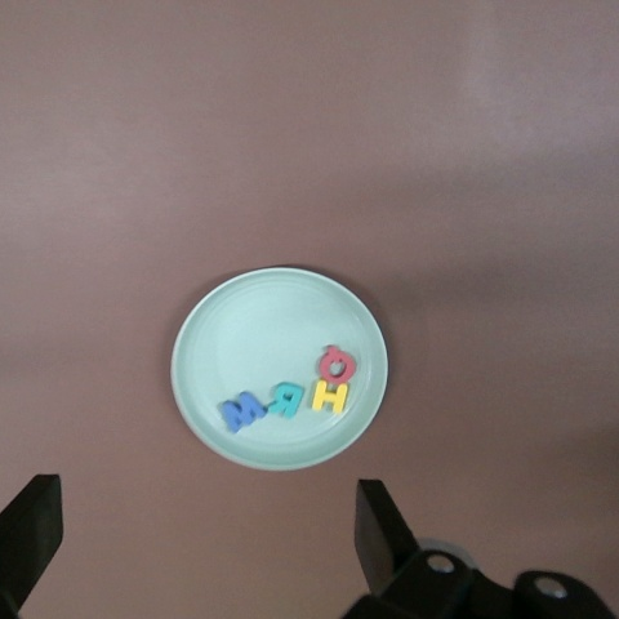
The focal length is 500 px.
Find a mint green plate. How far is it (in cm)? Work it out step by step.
Location: (258, 334)
Endpoints: (172, 369), (386, 369)
Span in pixels = 386 - 172 = 214 px
Real span ≈ 20.1 cm
Depth = focal length · real span / span in pixels = 500 · 20.1 / 214 = 47.0 cm
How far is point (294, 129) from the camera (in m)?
0.440
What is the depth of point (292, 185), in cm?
45.2
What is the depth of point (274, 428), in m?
0.505
